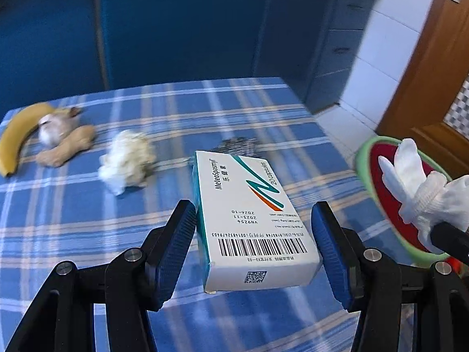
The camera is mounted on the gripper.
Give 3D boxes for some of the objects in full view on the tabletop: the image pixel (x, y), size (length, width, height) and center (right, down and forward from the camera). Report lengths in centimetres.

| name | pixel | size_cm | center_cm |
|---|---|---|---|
| white crumpled tissue | [130, 155] | [5.8, 4.6, 4.5] | [-11.4, -0.6, 25.0] |

